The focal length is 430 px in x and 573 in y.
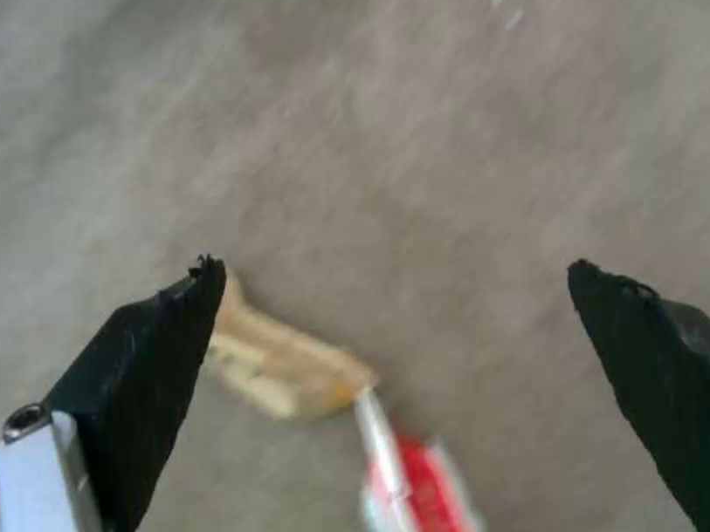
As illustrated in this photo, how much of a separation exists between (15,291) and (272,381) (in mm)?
358

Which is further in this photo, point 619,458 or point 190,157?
point 190,157

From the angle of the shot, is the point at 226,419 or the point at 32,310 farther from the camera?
the point at 32,310

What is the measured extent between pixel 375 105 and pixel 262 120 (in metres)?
0.13

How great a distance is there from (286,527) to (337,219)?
22.8 centimetres

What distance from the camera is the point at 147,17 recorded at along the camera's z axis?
22.75 inches

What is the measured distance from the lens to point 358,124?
1.531ft

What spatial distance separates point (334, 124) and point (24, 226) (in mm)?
403

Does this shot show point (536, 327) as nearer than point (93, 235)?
Yes

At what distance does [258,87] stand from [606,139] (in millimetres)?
375

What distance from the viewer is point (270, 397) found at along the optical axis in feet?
1.31

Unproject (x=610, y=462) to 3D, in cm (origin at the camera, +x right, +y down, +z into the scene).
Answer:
(21.1, 12.2, 34.2)

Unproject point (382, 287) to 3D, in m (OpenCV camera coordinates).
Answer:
(0.028, 0.016, 0.419)

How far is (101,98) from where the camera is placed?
1.847 feet

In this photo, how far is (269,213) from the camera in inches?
18.36

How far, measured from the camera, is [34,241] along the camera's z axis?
1.747ft

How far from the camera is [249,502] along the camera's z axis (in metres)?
0.40

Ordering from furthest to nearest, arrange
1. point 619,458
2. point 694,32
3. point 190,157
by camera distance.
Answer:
point 190,157
point 694,32
point 619,458

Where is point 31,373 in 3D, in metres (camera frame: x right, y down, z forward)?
(-0.364, 0.092, 0.488)

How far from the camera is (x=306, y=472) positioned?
1.298ft

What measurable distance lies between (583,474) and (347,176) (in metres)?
0.30

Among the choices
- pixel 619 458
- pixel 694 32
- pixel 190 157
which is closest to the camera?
pixel 619 458

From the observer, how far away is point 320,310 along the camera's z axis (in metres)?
0.43
